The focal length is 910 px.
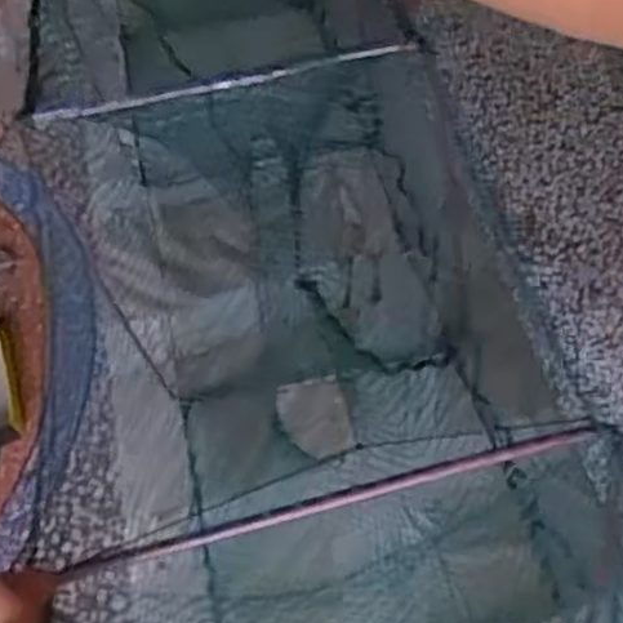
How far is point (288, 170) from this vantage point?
0.737 meters

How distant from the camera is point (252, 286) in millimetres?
695

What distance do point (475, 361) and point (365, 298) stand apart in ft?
0.363

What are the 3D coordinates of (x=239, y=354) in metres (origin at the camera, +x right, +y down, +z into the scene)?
(-0.050, 0.031, 0.662)

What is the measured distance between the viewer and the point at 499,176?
1671 mm

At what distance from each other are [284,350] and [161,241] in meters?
0.157

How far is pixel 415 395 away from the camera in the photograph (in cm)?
61.9

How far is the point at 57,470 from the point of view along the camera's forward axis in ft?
4.825

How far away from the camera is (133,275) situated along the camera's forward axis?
2.384 feet

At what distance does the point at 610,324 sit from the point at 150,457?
102.2 cm

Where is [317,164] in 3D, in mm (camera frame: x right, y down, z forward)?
(7, -121, 755)

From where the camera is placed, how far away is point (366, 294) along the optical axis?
2.261 ft

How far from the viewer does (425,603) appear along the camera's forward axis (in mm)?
540

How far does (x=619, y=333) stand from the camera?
1.452 m

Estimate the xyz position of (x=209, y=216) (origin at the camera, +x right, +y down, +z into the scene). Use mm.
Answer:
(-80, -77, 750)

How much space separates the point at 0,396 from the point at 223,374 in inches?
38.36

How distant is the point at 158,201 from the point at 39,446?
834mm
